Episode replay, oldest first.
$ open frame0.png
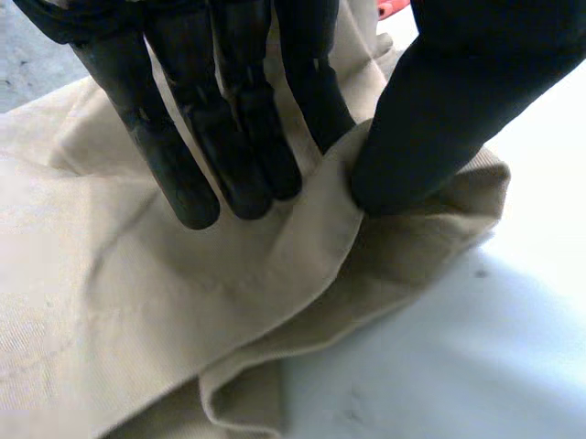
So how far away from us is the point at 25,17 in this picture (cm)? 55.2 centimetres
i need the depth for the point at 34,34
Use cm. 56.1 centimetres
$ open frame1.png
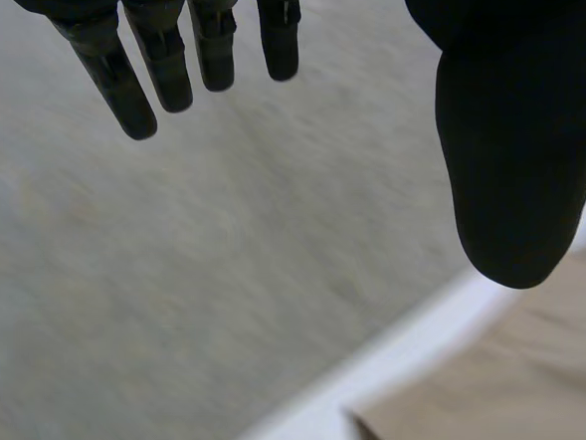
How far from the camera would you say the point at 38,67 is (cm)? 55.0 centimetres
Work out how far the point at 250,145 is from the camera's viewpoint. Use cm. 62.9 centimetres
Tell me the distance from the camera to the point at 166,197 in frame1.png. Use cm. 58.5 centimetres
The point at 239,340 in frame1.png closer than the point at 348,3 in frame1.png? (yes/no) yes
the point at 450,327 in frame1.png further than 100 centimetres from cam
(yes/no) no
